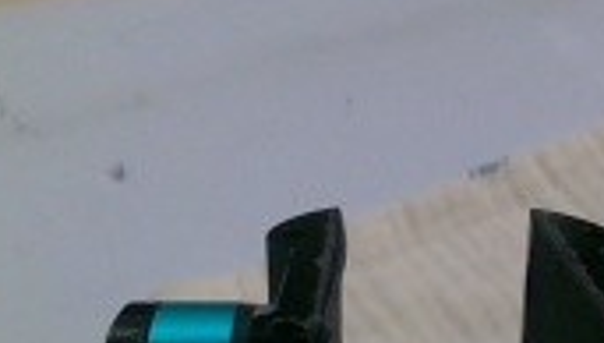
(1) Give the depth of the spot at x=249, y=5 relative to the camera. Give it in m. Tell me briefly.
Solution: Roughly 0.306 m from the viewpoint.
(2) What is the depth value of the spot at x=72, y=44? Give it in m. Tell me briefly.
Solution: The camera is 0.277 m from the spot at x=72, y=44.
(3) Depth reading at the spot at x=181, y=320? Give it in m. Tell me briefly.
Solution: Depth: 0.081 m.
